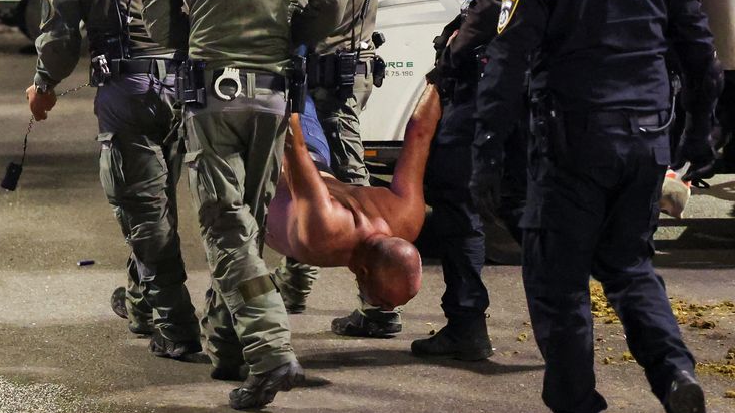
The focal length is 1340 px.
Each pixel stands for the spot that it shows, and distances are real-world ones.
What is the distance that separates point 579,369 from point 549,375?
0.12 meters

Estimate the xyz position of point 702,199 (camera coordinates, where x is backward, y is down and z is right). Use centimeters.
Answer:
(-1064, -5, 267)

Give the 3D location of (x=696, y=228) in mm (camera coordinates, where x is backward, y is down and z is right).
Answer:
(-9721, 157, 2394)

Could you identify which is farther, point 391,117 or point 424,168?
point 391,117

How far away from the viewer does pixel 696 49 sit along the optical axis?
4.92 m

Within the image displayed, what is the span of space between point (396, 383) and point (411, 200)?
84 centimetres

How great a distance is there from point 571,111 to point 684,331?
2627 mm

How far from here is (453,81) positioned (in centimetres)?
624

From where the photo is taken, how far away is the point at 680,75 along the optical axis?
5201mm

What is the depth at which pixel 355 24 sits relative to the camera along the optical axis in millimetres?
6958

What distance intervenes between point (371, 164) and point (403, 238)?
10.1 feet

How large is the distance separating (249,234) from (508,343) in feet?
5.78

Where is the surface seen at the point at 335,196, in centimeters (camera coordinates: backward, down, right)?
(-602, -4, -14)

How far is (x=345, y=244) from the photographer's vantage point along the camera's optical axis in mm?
5926

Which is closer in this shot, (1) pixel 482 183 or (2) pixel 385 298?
(1) pixel 482 183

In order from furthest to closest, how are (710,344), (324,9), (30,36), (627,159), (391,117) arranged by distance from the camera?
(30,36)
(391,117)
(710,344)
(324,9)
(627,159)

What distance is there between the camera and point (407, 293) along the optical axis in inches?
235

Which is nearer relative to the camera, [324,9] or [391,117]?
[324,9]

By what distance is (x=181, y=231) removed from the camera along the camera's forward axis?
961cm

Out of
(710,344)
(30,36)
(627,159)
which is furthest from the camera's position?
(30,36)

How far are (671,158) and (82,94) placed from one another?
12714mm

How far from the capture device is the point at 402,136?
8735 millimetres

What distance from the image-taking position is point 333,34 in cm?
691
